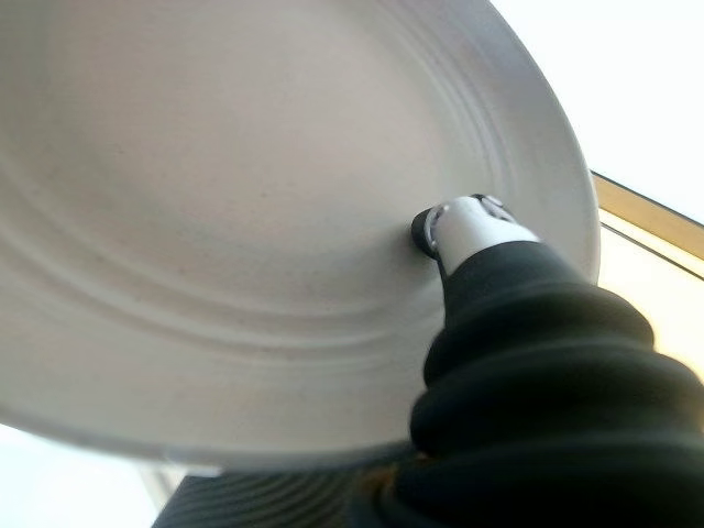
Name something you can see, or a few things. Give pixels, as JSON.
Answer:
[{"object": "plate", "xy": [253, 209]}]

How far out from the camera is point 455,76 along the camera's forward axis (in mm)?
156
